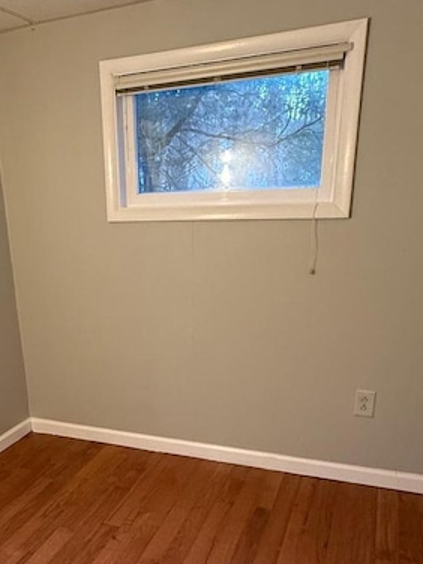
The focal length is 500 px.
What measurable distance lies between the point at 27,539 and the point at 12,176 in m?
1.79

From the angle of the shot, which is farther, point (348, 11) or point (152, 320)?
point (152, 320)

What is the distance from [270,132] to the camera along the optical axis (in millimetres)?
2340

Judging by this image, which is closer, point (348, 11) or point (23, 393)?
point (348, 11)

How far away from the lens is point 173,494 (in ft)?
7.29

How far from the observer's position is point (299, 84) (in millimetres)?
2280

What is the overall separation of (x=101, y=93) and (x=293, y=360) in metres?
1.51

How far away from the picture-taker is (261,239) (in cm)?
233

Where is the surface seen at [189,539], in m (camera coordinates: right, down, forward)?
(-0.09, 1.06, 1.91)

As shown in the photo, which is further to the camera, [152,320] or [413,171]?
[152,320]

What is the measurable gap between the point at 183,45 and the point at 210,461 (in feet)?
6.31

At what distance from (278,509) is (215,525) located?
307mm

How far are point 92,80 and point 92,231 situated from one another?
2.20 ft

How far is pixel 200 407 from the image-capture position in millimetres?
2539

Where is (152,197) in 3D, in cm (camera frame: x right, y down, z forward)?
(-31, -38, 251)

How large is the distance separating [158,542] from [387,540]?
911 mm

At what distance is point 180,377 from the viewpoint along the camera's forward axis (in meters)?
2.54

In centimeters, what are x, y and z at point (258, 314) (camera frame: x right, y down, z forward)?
(20, 18, 239)

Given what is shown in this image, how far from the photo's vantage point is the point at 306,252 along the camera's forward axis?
230cm

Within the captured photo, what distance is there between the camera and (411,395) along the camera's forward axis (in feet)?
7.40

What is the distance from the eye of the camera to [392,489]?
232 cm
